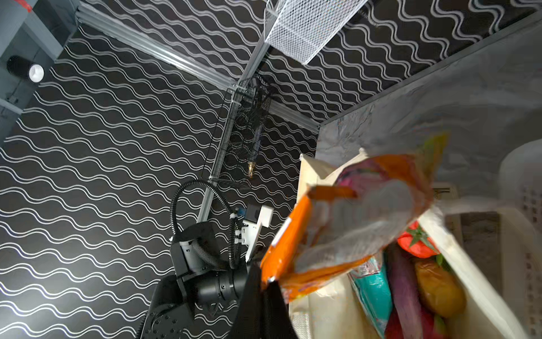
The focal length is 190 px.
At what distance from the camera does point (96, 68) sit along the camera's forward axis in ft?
2.008

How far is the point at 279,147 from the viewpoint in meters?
0.846

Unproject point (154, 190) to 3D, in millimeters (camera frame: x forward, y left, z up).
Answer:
(624, 349, -80)

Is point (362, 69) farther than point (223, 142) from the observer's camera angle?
No

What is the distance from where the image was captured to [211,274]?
0.317 metres

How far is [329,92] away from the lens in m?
0.705

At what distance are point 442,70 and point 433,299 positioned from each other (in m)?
0.464

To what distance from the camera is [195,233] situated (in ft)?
1.010

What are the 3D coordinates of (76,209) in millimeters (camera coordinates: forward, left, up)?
(538, 524, -119)

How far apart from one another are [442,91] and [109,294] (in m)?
0.996

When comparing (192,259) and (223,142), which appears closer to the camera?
(192,259)

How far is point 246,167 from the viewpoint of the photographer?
77.0cm

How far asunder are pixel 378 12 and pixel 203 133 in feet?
1.980

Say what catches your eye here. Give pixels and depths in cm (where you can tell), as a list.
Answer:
- purple eggplant [406,293]: 30.0 cm
- teal packet [374,290]: 31.9 cm
- brown potato [437,287]: 28.9 cm
- red tomato [418,241]: 30.6 cm
- orange candy packet [351,223]

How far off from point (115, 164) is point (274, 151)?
569 millimetres

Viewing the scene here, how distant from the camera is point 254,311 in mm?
65

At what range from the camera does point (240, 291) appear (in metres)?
0.301

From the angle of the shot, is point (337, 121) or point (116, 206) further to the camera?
point (337, 121)
